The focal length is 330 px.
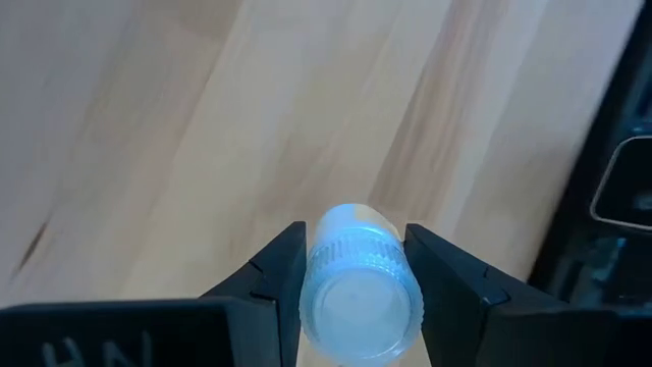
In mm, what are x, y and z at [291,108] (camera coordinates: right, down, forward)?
(-18, -38, 159)

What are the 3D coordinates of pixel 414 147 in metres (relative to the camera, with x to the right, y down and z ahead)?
(0.042, -0.020, 0.164)

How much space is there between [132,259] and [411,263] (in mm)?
132

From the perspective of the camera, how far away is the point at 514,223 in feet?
0.56

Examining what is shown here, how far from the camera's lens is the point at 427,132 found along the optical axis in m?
0.17

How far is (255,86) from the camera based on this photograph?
15.8cm

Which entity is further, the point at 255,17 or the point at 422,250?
the point at 255,17

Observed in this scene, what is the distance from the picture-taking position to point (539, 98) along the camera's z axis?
0.558 ft

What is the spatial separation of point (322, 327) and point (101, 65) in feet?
0.51

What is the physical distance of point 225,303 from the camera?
0.127 ft

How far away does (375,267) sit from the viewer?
78mm

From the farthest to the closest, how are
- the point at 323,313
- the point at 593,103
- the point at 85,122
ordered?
1. the point at 593,103
2. the point at 85,122
3. the point at 323,313

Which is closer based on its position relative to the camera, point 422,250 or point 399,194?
point 422,250

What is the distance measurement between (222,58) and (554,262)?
19.7 cm

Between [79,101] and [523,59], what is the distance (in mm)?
219

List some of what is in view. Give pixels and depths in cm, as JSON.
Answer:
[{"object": "ribbed whitish cap", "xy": [359, 297], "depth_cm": 7.9}]

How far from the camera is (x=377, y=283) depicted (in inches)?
3.10

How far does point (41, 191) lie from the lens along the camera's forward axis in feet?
0.50
